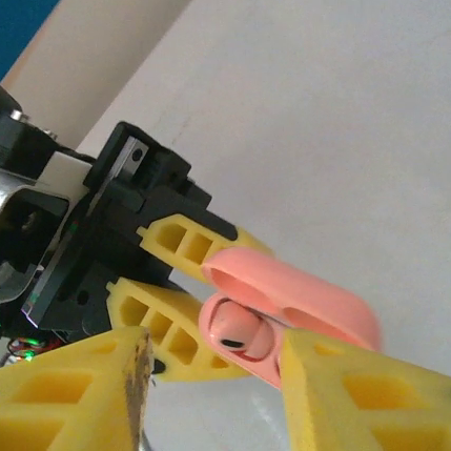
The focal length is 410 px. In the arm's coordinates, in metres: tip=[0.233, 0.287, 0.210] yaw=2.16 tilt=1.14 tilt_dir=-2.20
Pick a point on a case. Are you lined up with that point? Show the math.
Case: at (295, 299)
Going straight down, the gripper lands at: (427, 411)
Error right in the picture ≈ 0.008 m (as if seen from straight overhead; perspective puts the point's pixel left of the landing spot)
Error up in the picture ≈ 0.017 m
Picture right, in the arm's axes = (cos(yaw), sin(yaw)) = (cos(2.16), sin(2.16)) = (-0.556, 0.831)
Picture up, in the arm's axes = (-sin(yaw), cos(yaw)) = (-0.831, -0.556)
Move = error right × picture right + error up × picture up = 0.008 × (-0.556, 0.831) + 0.017 × (-0.831, -0.556) = (-0.019, -0.003) m
Target = tip + move = (0.233, 0.287) + (-0.019, -0.003) = (0.214, 0.284) m
Distance to move = √((-0.019)² + (-0.003)²) = 0.019 m
Lined up (within 0.02 m)? 0.019 < 0.02, so yes
